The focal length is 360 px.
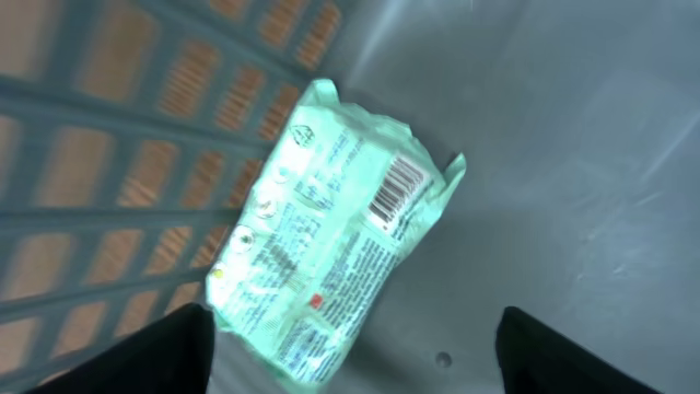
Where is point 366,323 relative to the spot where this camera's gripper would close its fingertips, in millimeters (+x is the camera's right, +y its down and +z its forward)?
(8, 25, 70)

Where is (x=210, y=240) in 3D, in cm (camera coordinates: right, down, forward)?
(-6.5, 2.0, 16.3)

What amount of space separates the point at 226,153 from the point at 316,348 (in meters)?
0.090

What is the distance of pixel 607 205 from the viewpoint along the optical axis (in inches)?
5.06

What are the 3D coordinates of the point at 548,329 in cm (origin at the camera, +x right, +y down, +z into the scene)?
(4.4, 2.9, 7.8)

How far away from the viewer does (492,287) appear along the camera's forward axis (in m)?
0.146

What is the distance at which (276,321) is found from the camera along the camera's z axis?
155 millimetres

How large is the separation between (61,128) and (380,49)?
0.118 meters

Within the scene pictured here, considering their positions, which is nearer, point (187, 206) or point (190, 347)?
point (190, 347)

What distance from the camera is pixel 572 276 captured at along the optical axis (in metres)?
0.135

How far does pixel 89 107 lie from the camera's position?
0.308 ft

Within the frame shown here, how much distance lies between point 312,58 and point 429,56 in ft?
0.160

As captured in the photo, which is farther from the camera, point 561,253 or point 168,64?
point 561,253

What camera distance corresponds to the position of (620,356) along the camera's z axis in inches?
5.13

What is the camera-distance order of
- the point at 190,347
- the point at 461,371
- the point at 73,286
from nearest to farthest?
1. the point at 190,347
2. the point at 73,286
3. the point at 461,371

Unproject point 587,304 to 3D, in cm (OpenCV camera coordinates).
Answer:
(9.0, 4.1, 13.3)

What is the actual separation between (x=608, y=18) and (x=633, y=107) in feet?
0.107

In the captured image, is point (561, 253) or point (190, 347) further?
point (561, 253)

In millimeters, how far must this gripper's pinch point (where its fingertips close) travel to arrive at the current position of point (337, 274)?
53

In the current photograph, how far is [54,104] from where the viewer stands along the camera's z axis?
87 millimetres

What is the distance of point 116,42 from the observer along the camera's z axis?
3.51 inches

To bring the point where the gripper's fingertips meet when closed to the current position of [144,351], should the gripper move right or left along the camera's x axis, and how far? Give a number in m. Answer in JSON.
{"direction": "left", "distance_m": 0.040}

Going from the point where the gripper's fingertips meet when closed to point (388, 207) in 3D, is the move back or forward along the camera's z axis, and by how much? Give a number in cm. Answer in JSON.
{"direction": "forward", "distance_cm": 4.3}

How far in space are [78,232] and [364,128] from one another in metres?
0.106

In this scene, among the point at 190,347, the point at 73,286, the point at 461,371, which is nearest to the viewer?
the point at 190,347

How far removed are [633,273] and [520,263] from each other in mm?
38

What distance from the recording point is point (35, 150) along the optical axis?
0.297 feet
